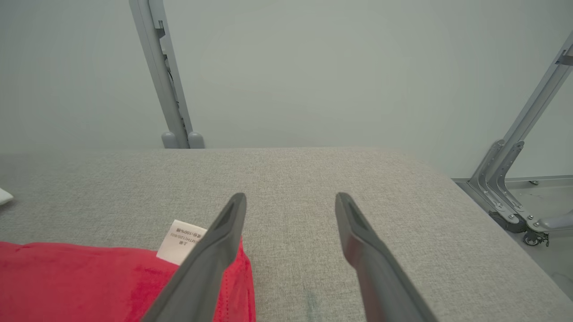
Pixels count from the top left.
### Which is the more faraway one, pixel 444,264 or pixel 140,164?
pixel 140,164

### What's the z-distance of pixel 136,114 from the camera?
roughly 569 mm

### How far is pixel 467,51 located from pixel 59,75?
roughly 977 mm

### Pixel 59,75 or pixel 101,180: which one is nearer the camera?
pixel 101,180

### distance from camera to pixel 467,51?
roughly 518 mm

